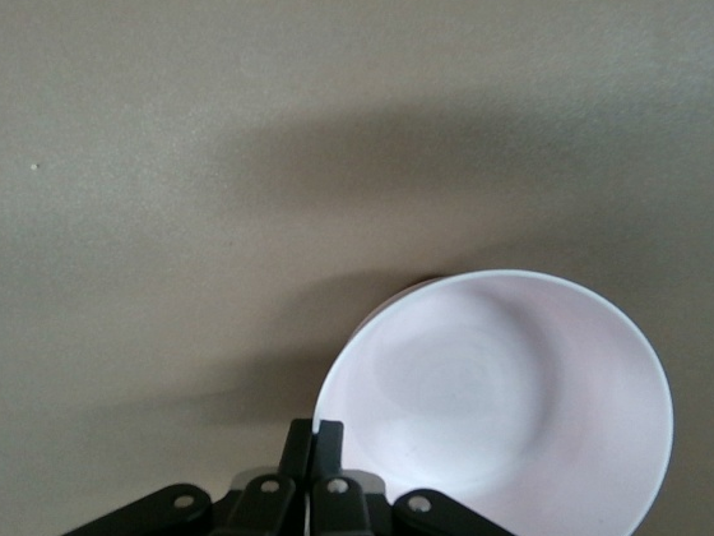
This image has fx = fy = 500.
**Estimate the camera's range to the spot at (667, 112). Give it in centimeters. Answer in JSON.**
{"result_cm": 18.0}

**Estimate the camera's range to the spot at (236, 107). Give it in centimeters. Answer in JSON.**
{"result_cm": 17.0}

**Estimate the camera's range to the spot at (661, 384). Give it in centimeters. Answer in JSON.**
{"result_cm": 15.4}

